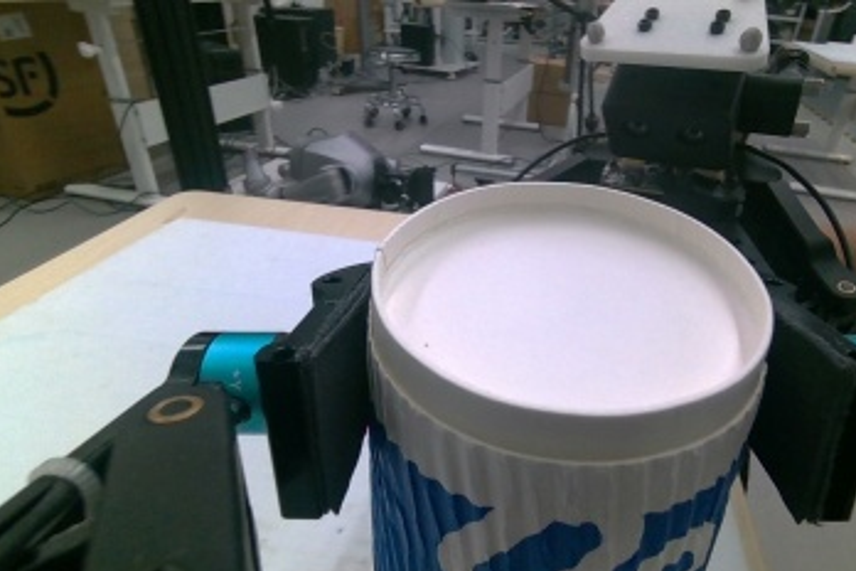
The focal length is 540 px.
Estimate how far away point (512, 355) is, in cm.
7.4
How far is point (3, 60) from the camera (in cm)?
182.6
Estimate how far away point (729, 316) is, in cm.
8.2
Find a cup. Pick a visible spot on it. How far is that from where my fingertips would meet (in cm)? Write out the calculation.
Where the fingertips would meet: at (542, 329), depth ≈ 11.4 cm
Cup: at (571, 313), depth ≈ 8.1 cm
Ahead = object depth − fingertip depth = 8.1 − 11.4 = -3.3 cm
Right of the fingertips ≈ 0.2 cm
Down from the fingertips ≈ -0.5 cm
Distance = √(ahead² + right² + down²) = √((-3.3)² + 0.2² + (-0.5)²) = 3.3 cm
